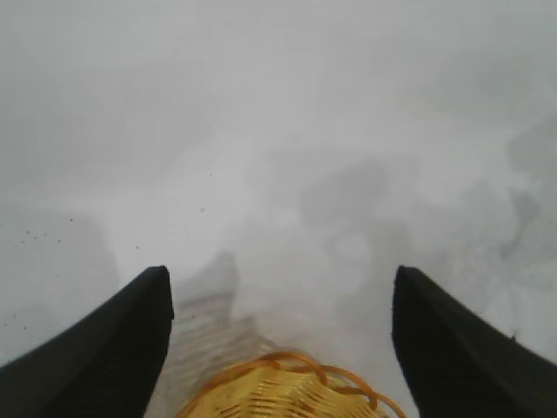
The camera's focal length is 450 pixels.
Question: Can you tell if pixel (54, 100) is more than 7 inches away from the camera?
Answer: Yes

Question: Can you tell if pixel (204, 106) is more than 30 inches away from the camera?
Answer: No

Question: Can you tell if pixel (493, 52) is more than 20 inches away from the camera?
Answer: No

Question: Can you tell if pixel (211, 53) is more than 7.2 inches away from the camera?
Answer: Yes

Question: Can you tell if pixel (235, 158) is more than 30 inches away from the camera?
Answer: No

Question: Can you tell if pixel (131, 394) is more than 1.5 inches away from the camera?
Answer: Yes

